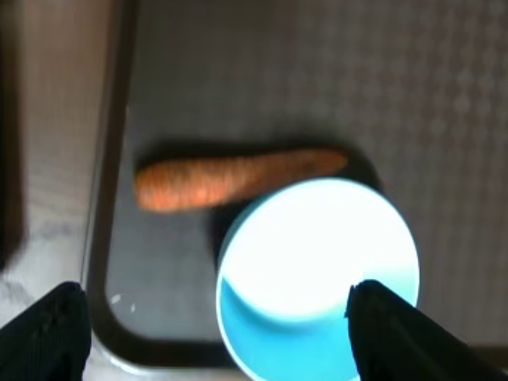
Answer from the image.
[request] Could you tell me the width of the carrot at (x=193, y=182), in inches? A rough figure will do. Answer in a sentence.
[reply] The physical width of the carrot at (x=193, y=182) comes out to 1 inch.
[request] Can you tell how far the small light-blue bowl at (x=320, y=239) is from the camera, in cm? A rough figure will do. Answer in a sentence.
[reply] In camera coordinates, the small light-blue bowl at (x=320, y=239) has a depth of 31 centimeters.
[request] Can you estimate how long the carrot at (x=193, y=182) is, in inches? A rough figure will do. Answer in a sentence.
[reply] A ruler laid along the carrot at (x=193, y=182) would read about 5 inches.
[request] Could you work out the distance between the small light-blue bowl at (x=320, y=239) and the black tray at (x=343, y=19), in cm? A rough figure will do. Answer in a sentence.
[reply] The small light-blue bowl at (x=320, y=239) and the black tray at (x=343, y=19) are 14 centimeters apart.
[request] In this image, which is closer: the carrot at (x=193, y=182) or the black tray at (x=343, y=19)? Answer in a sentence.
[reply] Weighing the carrot at (x=193, y=182) against the black tray at (x=343, y=19) for camera distance, the nearer is the carrot.
